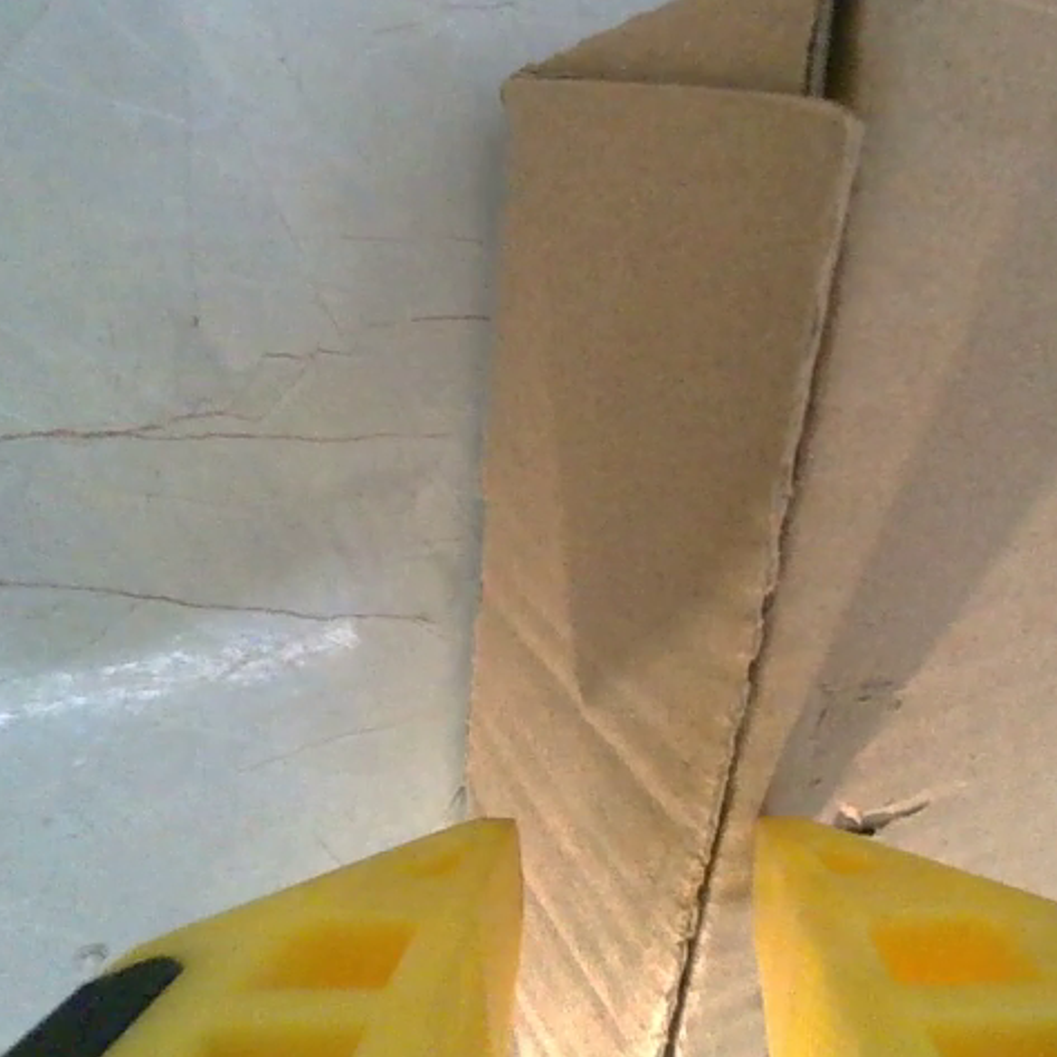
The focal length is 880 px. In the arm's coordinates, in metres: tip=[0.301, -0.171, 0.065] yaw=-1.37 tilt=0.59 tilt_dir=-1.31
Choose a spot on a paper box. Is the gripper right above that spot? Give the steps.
Paper box: pixel (1002, 508)
Spot straight below the gripper: (518, 732)
Offset right in the image ~ 0.047 m
Offset up in the image ~ 0.032 m
Image right, in the arm's axes = (cos(yaw), sin(yaw)) = (cos(-1.37), sin(-1.37)) = (0.199, -0.980)
Image up, in the arm's axes = (-sin(yaw), cos(yaw)) = (0.980, 0.199)
Move = offset right * image right + offset up * image up = 0.047 * (0.199, -0.980) + 0.032 * (0.980, 0.199) = (0.041, -0.040) m
New position = tip + move = (0.301, -0.171) + (0.041, -0.040) = (0.342, -0.211) m
Length of the move = sqrt(0.041**2 + (-0.040)**2) = 0.057 m
Lined up (within 0.02 m)? 0.057 >= 0.02, so no
